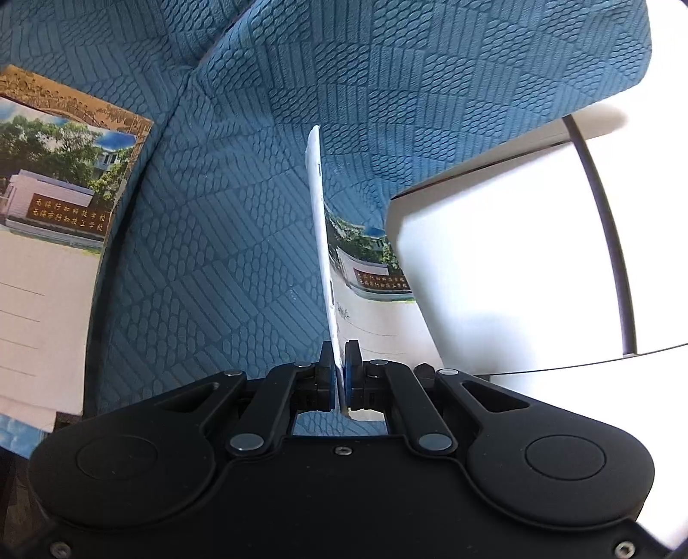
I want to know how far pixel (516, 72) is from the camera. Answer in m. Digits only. 0.283
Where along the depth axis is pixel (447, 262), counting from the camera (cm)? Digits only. 54.6
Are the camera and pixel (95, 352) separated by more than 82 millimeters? Yep.
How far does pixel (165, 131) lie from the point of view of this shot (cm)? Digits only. 24.1
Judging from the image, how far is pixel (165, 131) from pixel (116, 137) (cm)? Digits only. 7.6
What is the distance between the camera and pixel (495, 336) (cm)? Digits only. 45.6
